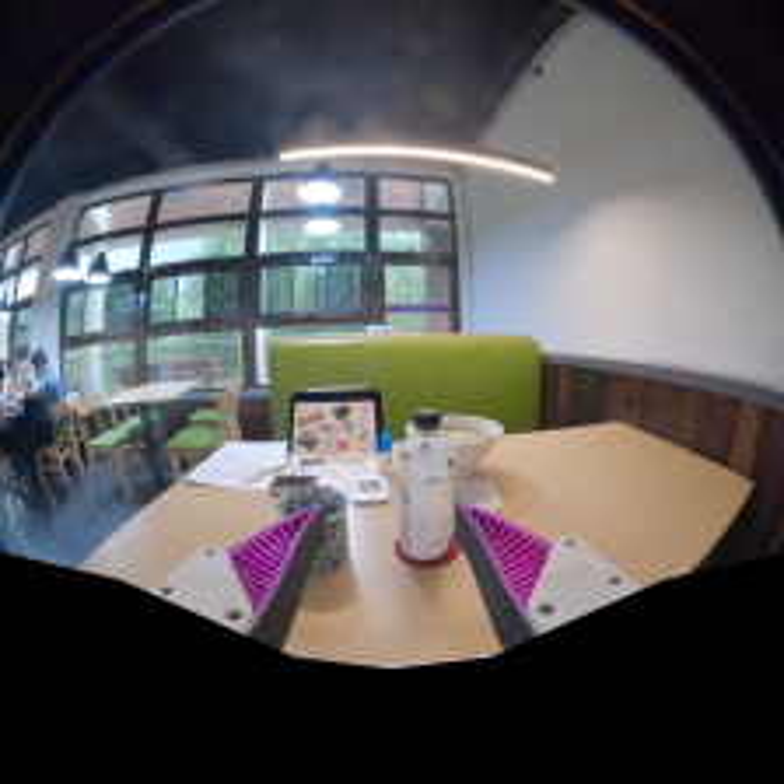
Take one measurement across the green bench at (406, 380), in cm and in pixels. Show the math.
Physical size: about 40.1 cm
Edges: (406, 334), (406, 421)
Apparent size = 421 - 334 = 87 px
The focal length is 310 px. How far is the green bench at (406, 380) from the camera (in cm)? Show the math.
Depth = focal length * physical size / apparent size = 310 * 40.1 / 87 = 142.9 cm
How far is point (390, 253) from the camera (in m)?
3.155
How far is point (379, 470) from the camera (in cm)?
66.7
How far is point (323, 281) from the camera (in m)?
3.026
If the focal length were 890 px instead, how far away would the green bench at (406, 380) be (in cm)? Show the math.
Depth = focal length * physical size / apparent size = 890 * 40.1 / 87 = 410.2 cm
